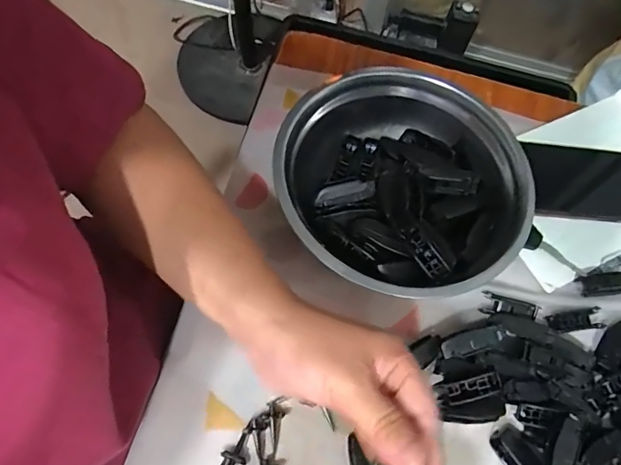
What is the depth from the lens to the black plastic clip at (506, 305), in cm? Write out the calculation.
Edges: (483, 294), (539, 309)
Real size parallel to the image plane ≈ 4.8 cm
Size in pixels = √((539 - 483)² + (309 - 294)²) = 58 px
Focal length ≈ 450 px
Distance = focal length · real size / size in pixels = 450 · 4.8 / 58 = 37.2 cm
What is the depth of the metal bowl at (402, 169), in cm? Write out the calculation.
Edges: (273, 188), (535, 188)
Real size parallel to the image plane ≈ 21.9 cm
Size in pixels = 535 - 273 = 262 px
Distance = focal length · real size / size in pixels = 450 · 21.9 / 262 = 37.6 cm
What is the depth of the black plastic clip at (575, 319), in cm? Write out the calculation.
Edges: (545, 318), (600, 310)
Real size parallel to the image plane ≈ 4.7 cm
Size in pixels = √((600 - 545)² + (318 - 310)²) = 56 px
Distance = focal length · real size / size in pixels = 450 · 4.7 / 56 = 37.8 cm
